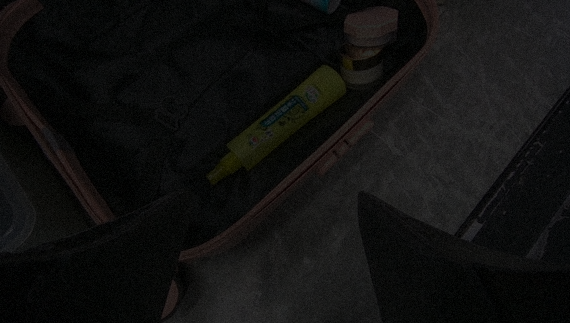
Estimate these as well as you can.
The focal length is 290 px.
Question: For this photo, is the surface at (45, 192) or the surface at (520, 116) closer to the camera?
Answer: That's the surface at (45, 192).

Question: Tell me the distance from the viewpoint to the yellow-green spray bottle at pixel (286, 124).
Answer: I'd say 14.1 inches.

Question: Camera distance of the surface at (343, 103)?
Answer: The depth is 15.2 inches.

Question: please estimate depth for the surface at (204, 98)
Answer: About 15.4 inches.

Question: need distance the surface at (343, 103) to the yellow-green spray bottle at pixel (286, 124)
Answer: Straight line: 3.5 inches.

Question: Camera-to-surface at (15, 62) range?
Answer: 13.5 inches or so.

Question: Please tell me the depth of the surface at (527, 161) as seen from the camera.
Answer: About 14.3 inches.

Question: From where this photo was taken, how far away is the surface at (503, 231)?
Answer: Close to 13.2 inches.

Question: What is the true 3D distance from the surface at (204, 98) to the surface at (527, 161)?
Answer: I'd say 16.8 inches.

